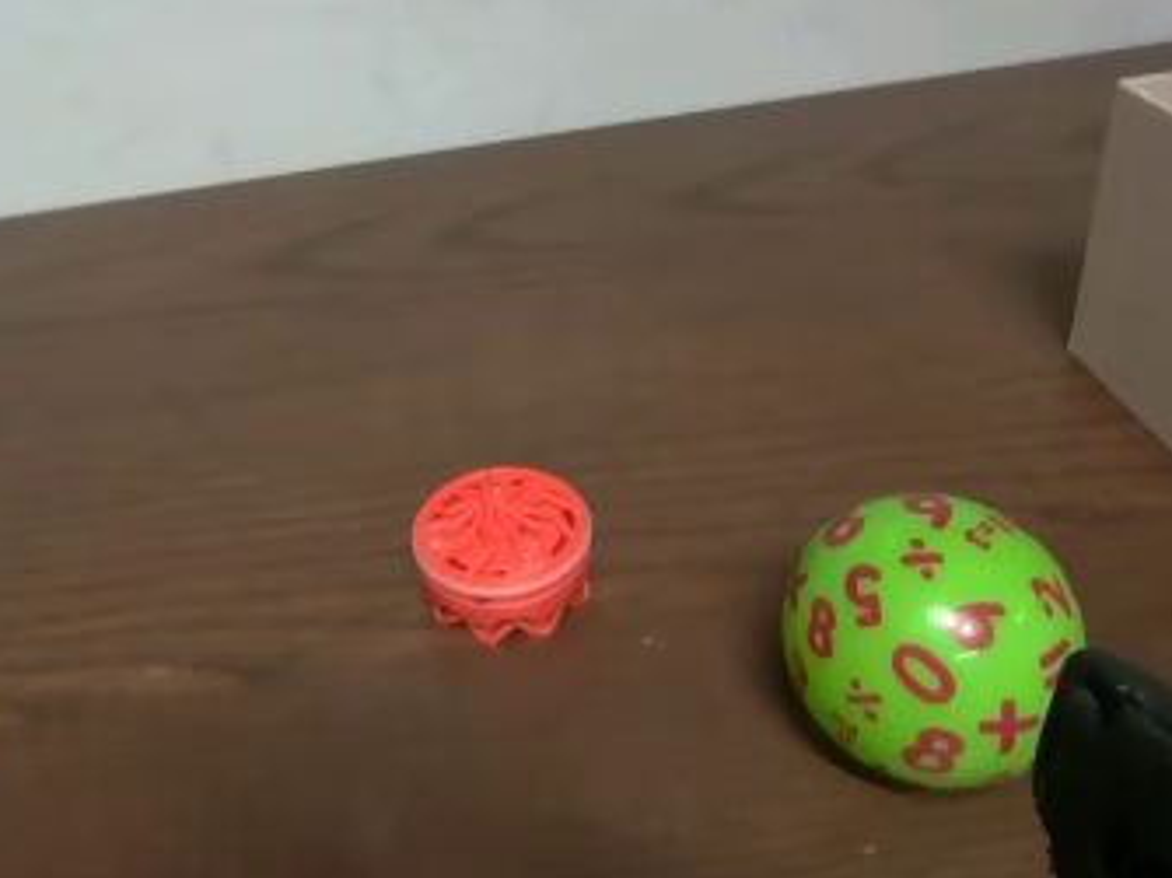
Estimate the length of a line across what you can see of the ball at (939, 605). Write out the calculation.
Physical span ≈ 6.3 cm
Endpoints: (868, 768), (983, 505)
Span in pixels = √((983 − 868)² + (768 − 505)²) = 287 px
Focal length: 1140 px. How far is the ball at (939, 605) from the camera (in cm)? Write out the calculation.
Depth = focal length × physical span / span in pixels = 1140 × 6.3 / 287 = 25.0 cm
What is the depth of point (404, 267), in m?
0.508
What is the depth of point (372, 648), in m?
0.322
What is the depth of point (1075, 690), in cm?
9.6
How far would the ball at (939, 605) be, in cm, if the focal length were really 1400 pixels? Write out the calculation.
Depth = focal length × physical span / span in pixels = 1400 × 6.3 / 287 = 30.7 cm
